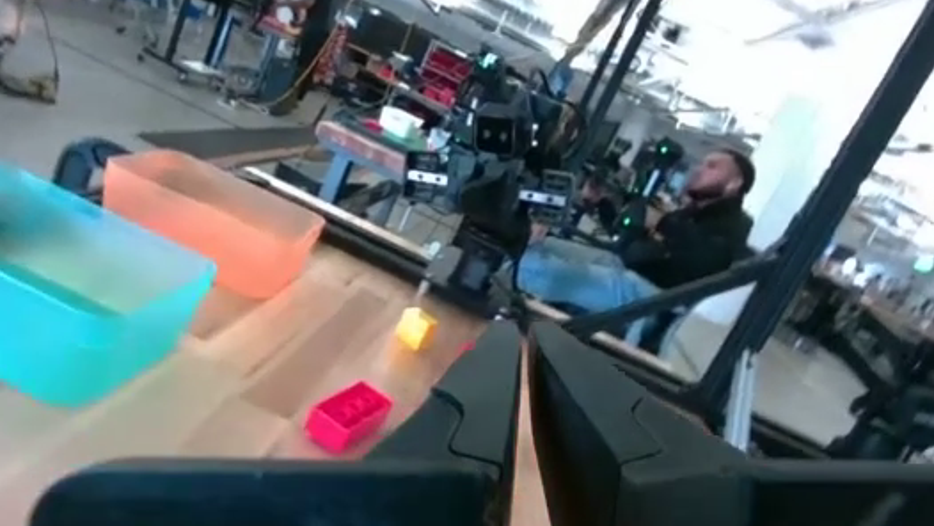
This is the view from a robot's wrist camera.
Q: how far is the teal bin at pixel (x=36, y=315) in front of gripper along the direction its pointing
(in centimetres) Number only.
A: 18
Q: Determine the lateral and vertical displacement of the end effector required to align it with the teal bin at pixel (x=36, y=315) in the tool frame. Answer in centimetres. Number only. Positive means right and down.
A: -25, 8
